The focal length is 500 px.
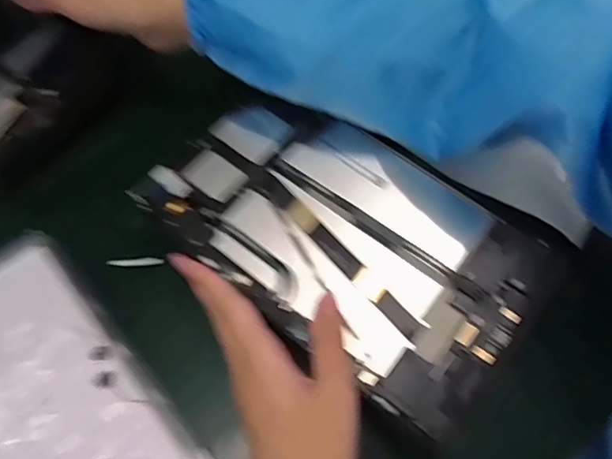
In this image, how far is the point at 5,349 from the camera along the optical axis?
0.309m

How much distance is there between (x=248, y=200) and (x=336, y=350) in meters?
0.115

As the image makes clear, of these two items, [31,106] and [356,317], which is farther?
[31,106]

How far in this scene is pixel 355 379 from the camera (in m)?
0.283

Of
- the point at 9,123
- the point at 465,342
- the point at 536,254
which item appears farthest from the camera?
the point at 536,254

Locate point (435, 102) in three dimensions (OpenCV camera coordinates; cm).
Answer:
(8.4, -8.3, 32.5)

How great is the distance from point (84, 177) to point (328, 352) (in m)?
0.240

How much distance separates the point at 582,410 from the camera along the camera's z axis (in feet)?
1.416

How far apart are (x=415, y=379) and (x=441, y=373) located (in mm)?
16

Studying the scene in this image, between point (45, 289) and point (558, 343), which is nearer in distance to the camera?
point (45, 289)

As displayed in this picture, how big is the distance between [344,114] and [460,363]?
0.578 ft

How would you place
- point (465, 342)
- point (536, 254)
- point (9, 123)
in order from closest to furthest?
1. point (465, 342)
2. point (9, 123)
3. point (536, 254)

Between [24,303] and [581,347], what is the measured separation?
0.431m

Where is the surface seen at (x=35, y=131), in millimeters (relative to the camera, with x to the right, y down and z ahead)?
(-206, -75, 383)

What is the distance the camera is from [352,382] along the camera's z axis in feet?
0.924

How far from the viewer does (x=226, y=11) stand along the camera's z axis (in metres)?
0.318

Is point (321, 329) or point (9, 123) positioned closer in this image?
point (321, 329)

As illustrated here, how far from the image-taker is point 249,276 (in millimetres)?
312

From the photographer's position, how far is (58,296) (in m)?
0.324

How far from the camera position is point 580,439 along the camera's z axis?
431 mm

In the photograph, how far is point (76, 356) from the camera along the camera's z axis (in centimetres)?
31.0

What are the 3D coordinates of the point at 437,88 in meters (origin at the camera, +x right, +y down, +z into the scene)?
(0.083, -0.089, 0.318)

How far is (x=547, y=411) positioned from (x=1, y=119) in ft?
1.681
